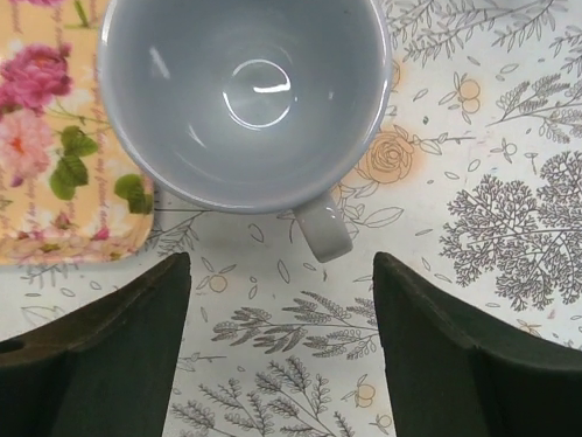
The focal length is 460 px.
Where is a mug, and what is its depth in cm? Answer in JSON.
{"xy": [263, 44], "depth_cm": 18.6}
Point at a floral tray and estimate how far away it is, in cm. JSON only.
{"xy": [23, 177], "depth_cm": 22.9}
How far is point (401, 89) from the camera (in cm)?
22.7
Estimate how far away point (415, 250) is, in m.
0.237
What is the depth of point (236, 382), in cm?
24.7
